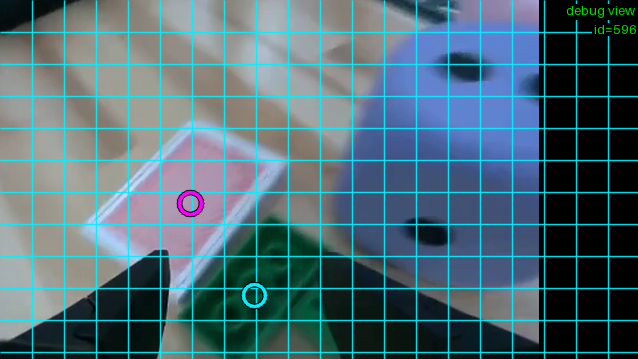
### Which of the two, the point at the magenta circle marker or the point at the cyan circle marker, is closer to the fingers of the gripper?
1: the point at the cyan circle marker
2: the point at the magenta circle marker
1

